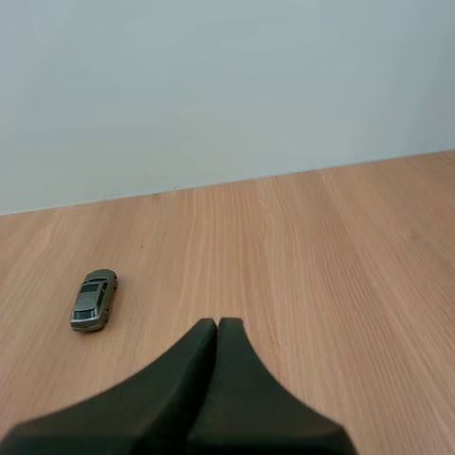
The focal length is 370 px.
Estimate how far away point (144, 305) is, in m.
0.315
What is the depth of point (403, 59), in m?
0.419
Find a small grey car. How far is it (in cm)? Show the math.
Pixel: (90, 315)
Edges: (77, 296), (111, 304)
Apparent size = √((111 - 77)² + (304 - 296)²) = 35 px
True size ≈ 2.7 cm
Depth = focal length · true size / apparent size = 370 · 2.7 / 35 = 28.5 cm
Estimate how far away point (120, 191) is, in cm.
48.4
